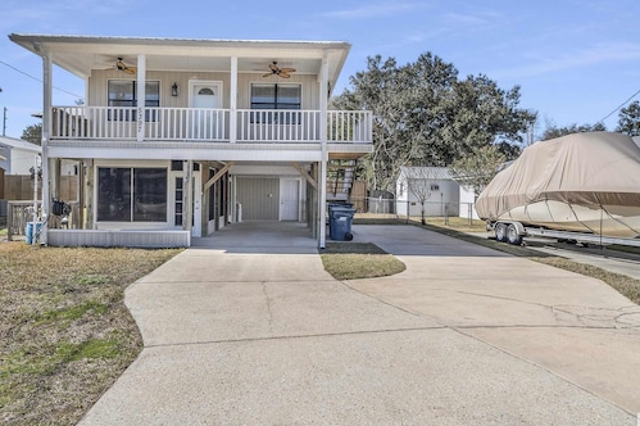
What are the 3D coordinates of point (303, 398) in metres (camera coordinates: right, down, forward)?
(-0.13, 1.48, 4.01)

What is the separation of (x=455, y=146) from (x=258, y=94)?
89.3ft

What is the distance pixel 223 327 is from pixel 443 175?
31682 millimetres

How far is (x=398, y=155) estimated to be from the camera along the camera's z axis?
4019 cm

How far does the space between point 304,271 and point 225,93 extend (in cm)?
839

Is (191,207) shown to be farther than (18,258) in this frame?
Yes

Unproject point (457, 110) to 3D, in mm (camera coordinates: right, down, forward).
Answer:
(11206, -8349, 40228)

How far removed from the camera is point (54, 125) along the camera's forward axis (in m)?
13.8

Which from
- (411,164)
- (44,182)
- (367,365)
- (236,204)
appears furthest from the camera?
(411,164)

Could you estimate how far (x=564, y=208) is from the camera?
14188mm

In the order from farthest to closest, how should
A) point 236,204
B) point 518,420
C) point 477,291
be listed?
point 236,204
point 477,291
point 518,420

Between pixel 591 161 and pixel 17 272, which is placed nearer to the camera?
pixel 17 272

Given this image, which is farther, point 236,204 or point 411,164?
point 411,164

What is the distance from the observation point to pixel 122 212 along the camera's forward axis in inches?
627

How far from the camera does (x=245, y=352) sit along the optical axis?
16.8 feet

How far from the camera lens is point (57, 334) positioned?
18.3ft

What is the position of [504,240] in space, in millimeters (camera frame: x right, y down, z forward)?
(6277, 926, 16936)

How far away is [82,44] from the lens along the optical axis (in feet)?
43.0

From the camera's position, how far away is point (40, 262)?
1055cm

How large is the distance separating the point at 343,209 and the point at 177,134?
18.7ft

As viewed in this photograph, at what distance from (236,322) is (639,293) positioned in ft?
22.0

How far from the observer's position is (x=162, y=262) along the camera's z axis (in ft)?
35.9

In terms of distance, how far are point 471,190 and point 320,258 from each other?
23.1m
